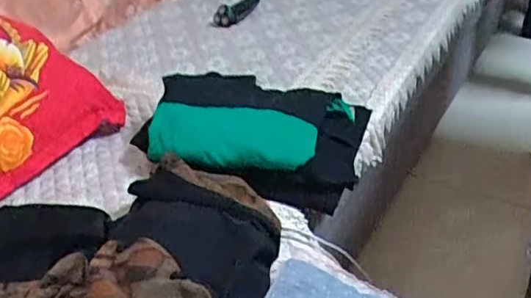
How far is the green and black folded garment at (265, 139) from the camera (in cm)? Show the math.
Endpoints: (133, 136), (355, 183)
Real span ≈ 36.8 cm
Span in the image = √((355 - 133)² + (183 - 136)²) = 227 px
Focal length ≈ 550 px
Depth = focal length × real span / span in the image = 550 × 36.8 / 227 = 89.2 cm
